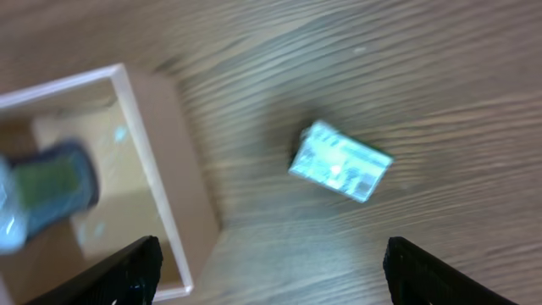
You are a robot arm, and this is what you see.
depth check: the spot at <352, 225> beyond the spot at <452, 279>? Write 1 for yes and 0 for no. -> 1
depth check: the spot at <160, 14> beyond the spot at <147, 264>? Write 1 for yes and 0 for no. -> 1
how far is the spot at <160, 14> from the spot at <421, 152> in real life
A rough figure will do. -> roughly 31cm
How far from the camera would you say the spot at <120, 14> is? A rough figure will do. -> roughly 29cm
Along the viewing direction, how far away is the spot at <421, 152>? A rough figure will do. -> roughly 29cm
depth from camera for the spot at <201, 185>
A rough figure will do. -> roughly 30cm
